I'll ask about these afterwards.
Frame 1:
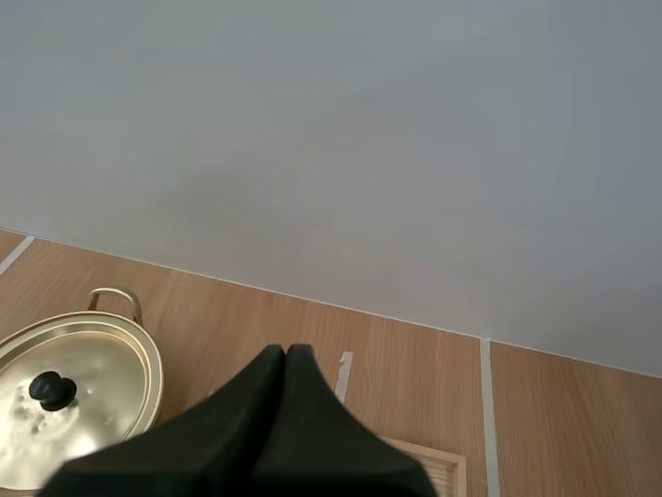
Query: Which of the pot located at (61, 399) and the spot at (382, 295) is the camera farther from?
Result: spot at (382, 295)
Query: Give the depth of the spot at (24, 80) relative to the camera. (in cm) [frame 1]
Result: 33.6
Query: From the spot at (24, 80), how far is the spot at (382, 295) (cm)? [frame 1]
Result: 39.8
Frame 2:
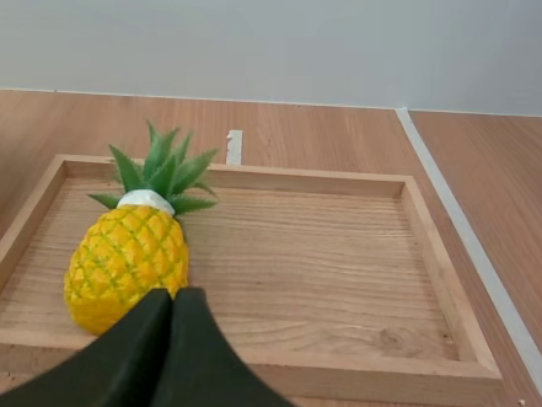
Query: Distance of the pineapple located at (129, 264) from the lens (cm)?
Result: 20.8
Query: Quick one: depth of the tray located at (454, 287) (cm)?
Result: 27.2
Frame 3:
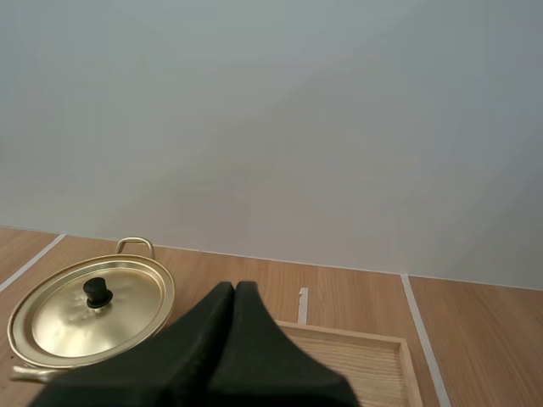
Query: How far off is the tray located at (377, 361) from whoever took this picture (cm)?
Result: 39.5
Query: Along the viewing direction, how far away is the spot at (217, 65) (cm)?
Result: 40.5
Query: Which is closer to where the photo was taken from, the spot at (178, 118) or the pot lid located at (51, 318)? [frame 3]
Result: pot lid located at (51, 318)
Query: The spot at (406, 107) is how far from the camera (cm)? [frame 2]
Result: 48.7
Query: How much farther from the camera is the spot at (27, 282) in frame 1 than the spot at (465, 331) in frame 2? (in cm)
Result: 24.5
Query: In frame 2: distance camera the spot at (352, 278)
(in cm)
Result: 28.9
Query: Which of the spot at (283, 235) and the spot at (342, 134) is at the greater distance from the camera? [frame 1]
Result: spot at (283, 235)
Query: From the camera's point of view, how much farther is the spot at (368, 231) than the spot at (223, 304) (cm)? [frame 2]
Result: 5.9
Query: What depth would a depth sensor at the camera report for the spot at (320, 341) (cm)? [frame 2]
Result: 25.2
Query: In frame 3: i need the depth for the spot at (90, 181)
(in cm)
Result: 53.4
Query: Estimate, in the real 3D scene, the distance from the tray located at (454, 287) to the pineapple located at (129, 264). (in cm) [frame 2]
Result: 17.5
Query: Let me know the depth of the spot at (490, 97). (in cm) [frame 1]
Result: 26.4
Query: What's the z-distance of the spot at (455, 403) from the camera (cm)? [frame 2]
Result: 23.8
